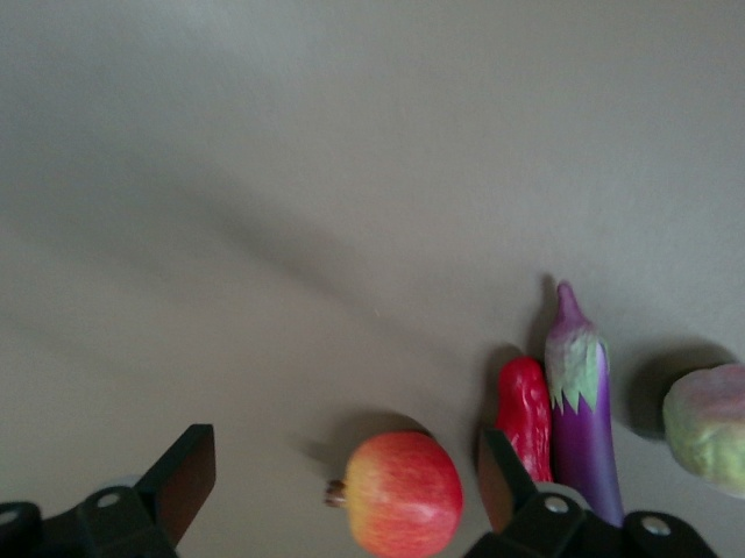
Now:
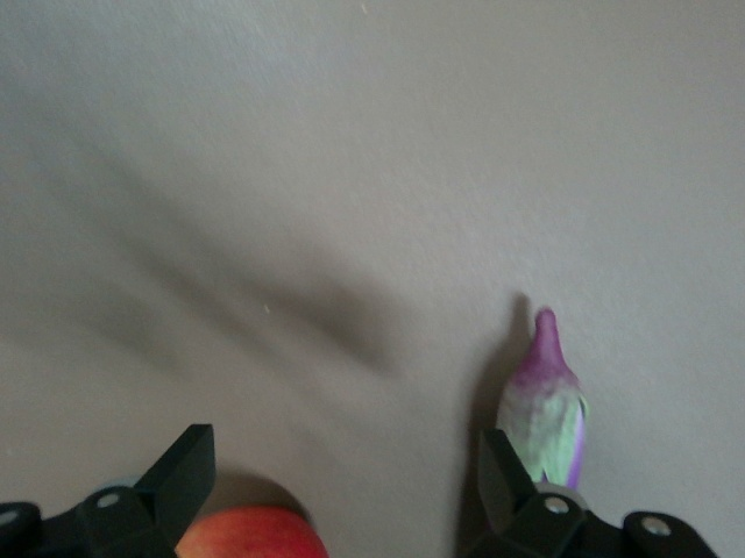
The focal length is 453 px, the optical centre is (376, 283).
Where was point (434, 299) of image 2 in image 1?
[486, 287]
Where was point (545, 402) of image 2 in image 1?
[572, 346]
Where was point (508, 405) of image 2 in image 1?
[548, 351]
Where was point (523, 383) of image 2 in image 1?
[555, 335]
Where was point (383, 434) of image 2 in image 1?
[468, 382]
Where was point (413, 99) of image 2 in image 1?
[446, 161]
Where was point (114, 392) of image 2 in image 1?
[293, 379]
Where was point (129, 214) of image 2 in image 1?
[285, 270]
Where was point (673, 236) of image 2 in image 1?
[656, 211]
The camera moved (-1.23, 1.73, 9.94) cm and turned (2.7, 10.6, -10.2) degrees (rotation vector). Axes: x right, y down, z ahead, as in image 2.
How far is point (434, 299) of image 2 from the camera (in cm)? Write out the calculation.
Same point in image 1: (486, 287)
Lens distortion: small
Corrected for the turn = (486, 287) rotated by (-2.7, -10.6, 10.2) degrees = (396, 320)
Parallax in x = 396 - 434 = -38 px
Pixels from centre = 396 - 376 = 20 px
Depth = (focal length * move right - pixels from centre * move ahead) / parallax = (453 * (-1.23) - 20 * 9.94) / (-38) = (-557.19 - 198.8) / (-38) = -755.99 / (-38) = 19.9 cm
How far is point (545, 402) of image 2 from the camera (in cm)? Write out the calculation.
Same point in image 1: (572, 346)
Lens distortion: small
Corrected for the turn = (572, 346) rotated by (-2.7, -10.6, 10.2) degrees = (465, 389)
Parallax in x = 465 - 545 = -80 px
Pixels from centre = 465 - 376 = 89 px
Depth = (focal length * move right - pixels from centre * move ahead) / parallax = (453 * (-1.23) - 89 * 9.94) / (-80) = (-557.19 - 884.66) / (-80) = -1441.85 / (-80) = 18.0 cm
